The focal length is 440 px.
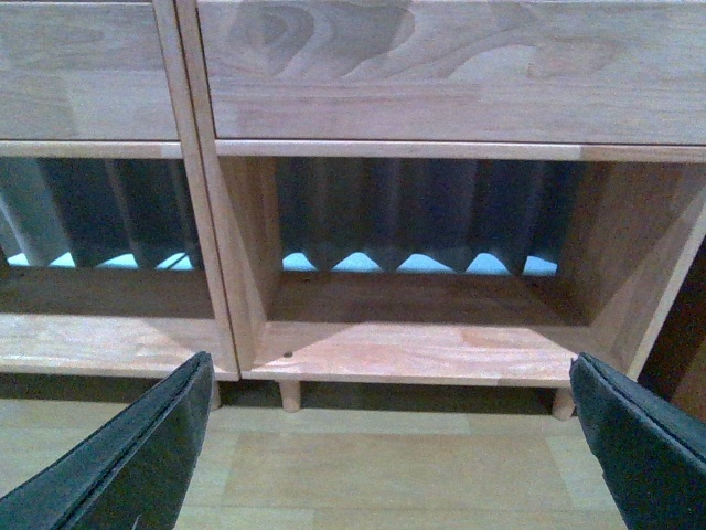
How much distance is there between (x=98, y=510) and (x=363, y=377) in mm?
612

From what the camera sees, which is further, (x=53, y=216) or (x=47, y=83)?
(x=53, y=216)

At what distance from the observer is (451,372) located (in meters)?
0.666

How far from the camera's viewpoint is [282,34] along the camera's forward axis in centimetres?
39.7

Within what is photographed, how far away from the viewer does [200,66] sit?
0.405 metres

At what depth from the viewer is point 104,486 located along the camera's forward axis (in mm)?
64

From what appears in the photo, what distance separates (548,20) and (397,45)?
0.134 metres

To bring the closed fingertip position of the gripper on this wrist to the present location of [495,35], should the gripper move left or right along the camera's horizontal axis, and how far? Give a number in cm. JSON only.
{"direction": "right", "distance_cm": 12.0}

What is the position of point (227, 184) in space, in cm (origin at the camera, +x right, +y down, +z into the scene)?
(-14.2, -9.6, 49.8)

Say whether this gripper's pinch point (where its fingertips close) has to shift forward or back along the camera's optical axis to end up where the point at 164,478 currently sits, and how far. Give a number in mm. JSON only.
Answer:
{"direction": "back", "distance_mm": 20}

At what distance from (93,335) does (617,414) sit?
0.811 metres

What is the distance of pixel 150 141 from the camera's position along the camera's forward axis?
44.5 cm

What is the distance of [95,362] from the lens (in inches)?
26.63

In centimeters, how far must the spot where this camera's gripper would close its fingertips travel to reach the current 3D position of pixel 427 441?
68.0

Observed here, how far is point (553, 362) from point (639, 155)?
0.356 m

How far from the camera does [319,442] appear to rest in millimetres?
716

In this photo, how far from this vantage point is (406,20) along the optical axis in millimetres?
386

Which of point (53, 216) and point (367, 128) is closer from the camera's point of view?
point (367, 128)

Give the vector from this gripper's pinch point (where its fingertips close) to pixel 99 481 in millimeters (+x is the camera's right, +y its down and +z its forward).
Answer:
(-45, 8, -37)

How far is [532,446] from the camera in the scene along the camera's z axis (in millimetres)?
710

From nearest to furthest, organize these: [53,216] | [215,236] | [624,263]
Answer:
1. [215,236]
2. [624,263]
3. [53,216]

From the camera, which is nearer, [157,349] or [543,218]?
[157,349]

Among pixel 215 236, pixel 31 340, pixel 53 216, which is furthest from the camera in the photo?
pixel 53 216

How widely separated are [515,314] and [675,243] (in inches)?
11.70

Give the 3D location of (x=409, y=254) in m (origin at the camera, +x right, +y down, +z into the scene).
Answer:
(0.111, -0.030, 0.860)

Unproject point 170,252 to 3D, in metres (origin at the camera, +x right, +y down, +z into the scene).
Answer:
(-0.360, -0.035, 0.863)

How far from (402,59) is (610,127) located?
0.713ft
